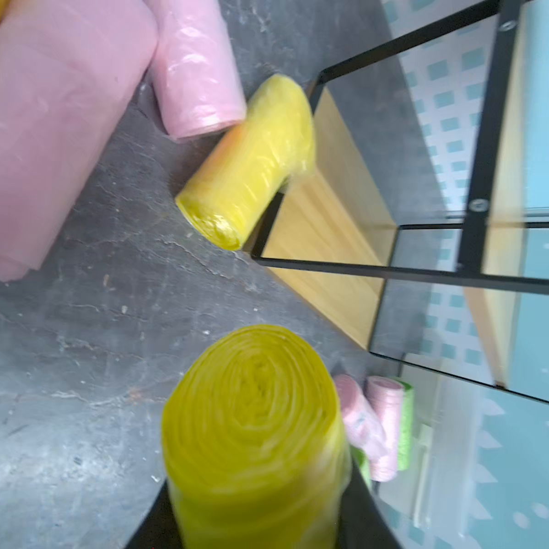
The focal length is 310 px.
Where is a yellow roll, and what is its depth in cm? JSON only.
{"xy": [253, 428], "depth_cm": 6.5}
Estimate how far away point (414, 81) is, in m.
0.556
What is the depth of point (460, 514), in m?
0.478
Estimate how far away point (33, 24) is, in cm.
12.6
